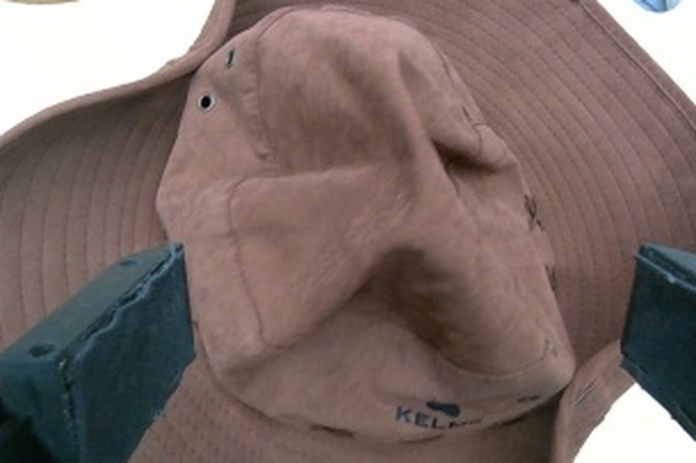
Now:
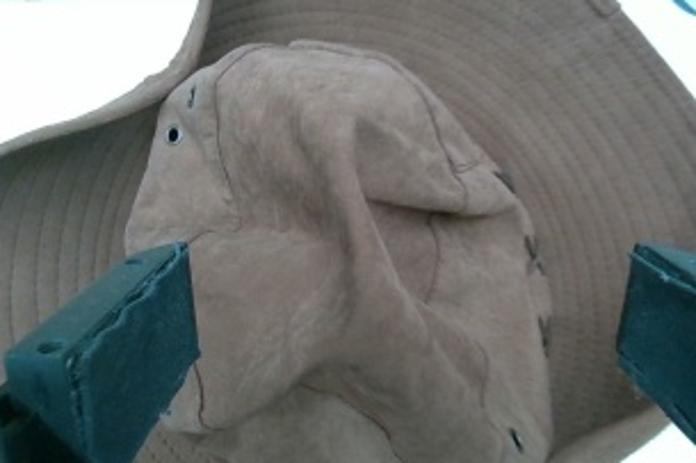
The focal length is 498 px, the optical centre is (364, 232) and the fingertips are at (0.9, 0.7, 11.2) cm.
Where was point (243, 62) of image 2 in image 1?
[282, 20]
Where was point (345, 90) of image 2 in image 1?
[384, 32]
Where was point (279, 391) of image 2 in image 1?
[343, 294]
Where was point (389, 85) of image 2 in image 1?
[414, 37]
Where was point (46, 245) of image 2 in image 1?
[74, 219]
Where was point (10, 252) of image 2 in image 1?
[40, 225]
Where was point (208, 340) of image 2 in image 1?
[261, 271]
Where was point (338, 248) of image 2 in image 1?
[390, 161]
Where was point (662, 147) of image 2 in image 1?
[637, 111]
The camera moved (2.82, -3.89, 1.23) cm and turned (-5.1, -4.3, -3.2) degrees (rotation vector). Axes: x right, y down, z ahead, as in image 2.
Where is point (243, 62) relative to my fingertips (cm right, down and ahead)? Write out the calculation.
In image 1: (282, 20)
Lens distortion: small
With the camera's turn undone = (282, 20) rotated by (5.1, 4.3, 3.2) degrees = (331, -36)
Shift in y = -36 - 62 = -98 px
Pixels from centre = -36 - 232 = -268 px
Depth = (focal length * move down - pixels from centre * move ahead) / shift = (498 * (-3.89) - (-268) * 1.23) / (-98) = (-1937.22 - (-329.64)) / (-98) = -1607.58 / (-98) = 16.4 cm
Right of the camera = (x - centre x) * depth / focal length = (243 - 364) * 16.4 / 498 = -4.0 cm
Down from the camera = (y - centre y) * depth / focal length = (62 - 232) * 16.4 / 498 = -5.6 cm
From the fingertips = (right, down, depth) - fingertips = (-4.0, -5.6, 16.4) - (0.9, 0.7, 11.2) = (-4.9, -6.3, 5.2) cm
Is that point where the fingertips would close? no
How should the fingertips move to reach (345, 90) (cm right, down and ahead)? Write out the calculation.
In image 1: (384, 32)
Lens distortion: small
With the camera's turn undone = (384, 32) rotated by (5.1, 4.3, 3.2) degrees = (436, -21)
Shift in y = -21 - 90 = -111 px
Pixels from centre = -21 - 232 = -253 px
Depth = (focal length * move down - pixels from centre * move ahead) / shift = (498 * (-3.89) - (-253) * 1.23) / (-111) = (-1937.22 - (-311.19)) / (-111) = -1626.03 / (-111) = 14.6 cm
Right of the camera = (x - centre x) * depth / focal length = (345 - 364) * 14.6 / 498 = -0.6 cm
Down from the camera = (y - centre y) * depth / focal length = (90 - 232) * 14.6 / 498 = -4.2 cm
From the fingertips = (right, down, depth) - fingertips = (-0.6, -4.2, 14.6) - (0.9, 0.7, 11.2) = (-1.5, -4.9, 3.4) cm
Is that point where the fingertips would close? no
